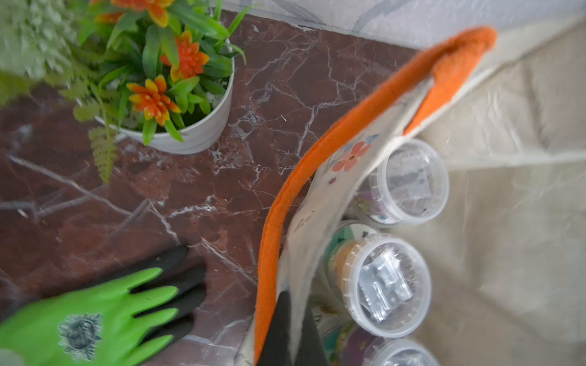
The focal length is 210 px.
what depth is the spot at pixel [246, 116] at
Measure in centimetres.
Approx. 31.0 centimetres.
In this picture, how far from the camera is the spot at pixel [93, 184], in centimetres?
Approx. 25.4 centimetres.
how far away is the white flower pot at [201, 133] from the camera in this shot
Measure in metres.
Approx. 0.198 metres.
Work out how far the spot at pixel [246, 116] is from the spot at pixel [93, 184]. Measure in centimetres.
Approx. 20.4 centimetres.
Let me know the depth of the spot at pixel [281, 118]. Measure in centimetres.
Approx. 32.2 centimetres.
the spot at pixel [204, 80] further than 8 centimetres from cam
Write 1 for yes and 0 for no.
1
